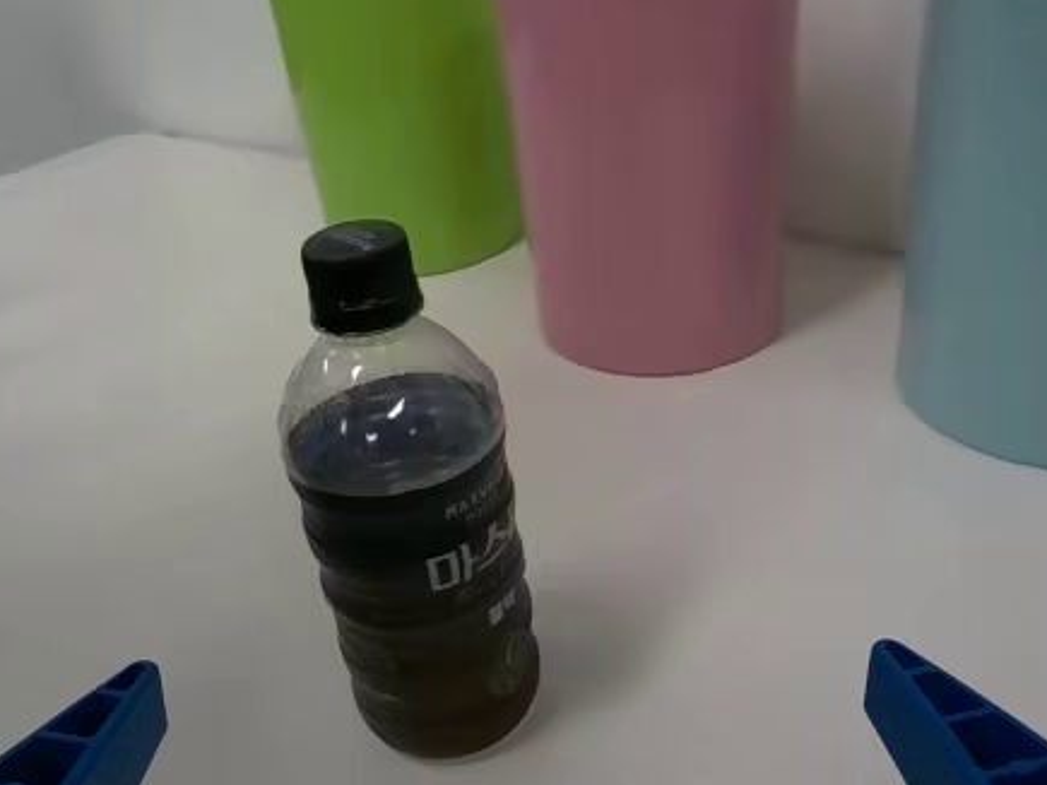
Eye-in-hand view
Which of the light blue bin seen at [1007, 176] and the pink bin seen at [648, 131] is at the front, depth-wise?
light blue bin
Does the small PET bottle surpass 10 centimeters in width? (Y/N)
N
Identify the one closer to the camera: the small PET bottle or the lime green bin seen at [395, 78].
small PET bottle
What is the Euclidean distance between the small PET bottle seen at [410, 526] and the lime green bin seen at [395, 78] in centimetres? Leave out the unit.
41.6
